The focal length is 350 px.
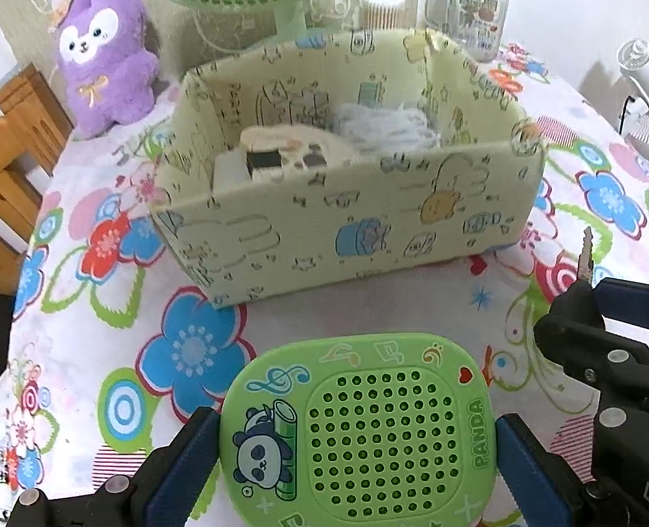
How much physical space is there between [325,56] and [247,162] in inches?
4.32

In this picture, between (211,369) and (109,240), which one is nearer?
(211,369)

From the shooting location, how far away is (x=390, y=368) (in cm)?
10.6

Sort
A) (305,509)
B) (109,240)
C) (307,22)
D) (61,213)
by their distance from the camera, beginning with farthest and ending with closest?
(307,22) > (61,213) > (109,240) > (305,509)

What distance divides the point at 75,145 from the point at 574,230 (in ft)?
1.924

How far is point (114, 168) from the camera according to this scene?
329 mm

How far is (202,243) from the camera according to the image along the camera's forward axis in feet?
0.527

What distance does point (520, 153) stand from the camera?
0.143m

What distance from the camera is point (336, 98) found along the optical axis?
260 mm

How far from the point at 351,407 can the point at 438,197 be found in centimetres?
10.7

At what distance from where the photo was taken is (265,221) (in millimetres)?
156

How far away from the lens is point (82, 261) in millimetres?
265

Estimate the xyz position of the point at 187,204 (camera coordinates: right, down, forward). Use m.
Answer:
(-0.058, -0.026, 0.140)

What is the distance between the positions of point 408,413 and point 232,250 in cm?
11.3

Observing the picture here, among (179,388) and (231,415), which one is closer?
(231,415)

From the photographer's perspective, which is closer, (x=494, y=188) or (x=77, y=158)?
(x=494, y=188)

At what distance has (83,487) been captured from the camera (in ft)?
0.532

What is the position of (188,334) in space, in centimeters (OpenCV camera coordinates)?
(-8.9, 4.4, 21.4)

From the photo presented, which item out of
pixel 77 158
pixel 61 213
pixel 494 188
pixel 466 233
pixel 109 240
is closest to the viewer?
pixel 494 188

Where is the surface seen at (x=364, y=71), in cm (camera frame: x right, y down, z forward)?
(2.8, -15.1, 24.3)

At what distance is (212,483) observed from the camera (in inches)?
6.42

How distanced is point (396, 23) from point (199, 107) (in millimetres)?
327

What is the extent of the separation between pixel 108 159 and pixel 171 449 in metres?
0.377
